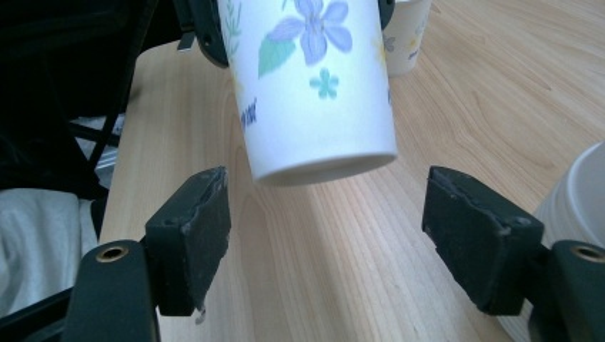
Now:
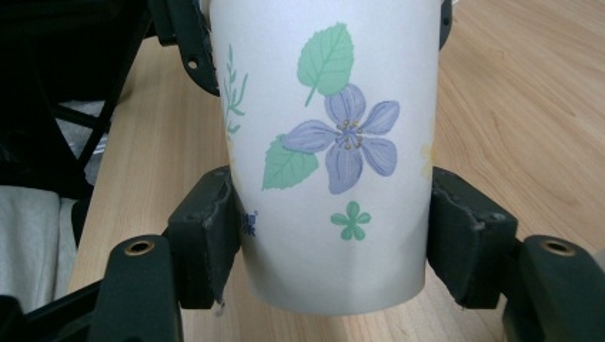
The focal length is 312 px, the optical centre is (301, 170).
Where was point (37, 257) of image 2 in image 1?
[63, 248]
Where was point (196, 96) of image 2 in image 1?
[199, 96]
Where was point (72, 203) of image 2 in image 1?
[90, 202]
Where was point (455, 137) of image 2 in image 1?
[440, 116]
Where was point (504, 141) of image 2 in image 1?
[485, 117]
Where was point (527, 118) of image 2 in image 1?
[506, 95]
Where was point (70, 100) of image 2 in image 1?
[79, 117]
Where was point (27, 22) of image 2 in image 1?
[45, 37]
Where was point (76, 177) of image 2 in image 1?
[91, 180]
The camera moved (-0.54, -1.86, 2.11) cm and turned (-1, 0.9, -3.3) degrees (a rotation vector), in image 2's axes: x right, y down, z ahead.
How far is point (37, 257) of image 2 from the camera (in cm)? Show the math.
Match in image 1: (63, 248)
Lens distortion: small
Corrected for the turn = (63, 248) rotated by (1, -0.9, 3.3) degrees = (52, 229)
Shift in y = 229 - 257 = -28 px
Pixels from centre = 229 - 170 = 59 px
Depth = (focal length * move down - pixels from centre * move ahead) / shift = (312 * (-1.86) - 59 * 2.11) / (-28) = (-580.32 - 124.49) / (-28) = -704.81 / (-28) = 25.2 cm
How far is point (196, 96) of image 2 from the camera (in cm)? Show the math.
Match in image 1: (199, 96)
Lens distortion: small
Corrected for the turn = (199, 96) rotated by (1, -0.9, 3.3) degrees = (198, 84)
Shift in y = 84 - 96 = -12 px
Pixels from centre = 84 - 170 = -86 px
Depth = (focal length * move down - pixels from centre * move ahead) / shift = (312 * (-1.86) - (-86) * 2.11) / (-12) = (-580.32 - (-181.46)) / (-12) = -398.86 / (-12) = 33.2 cm
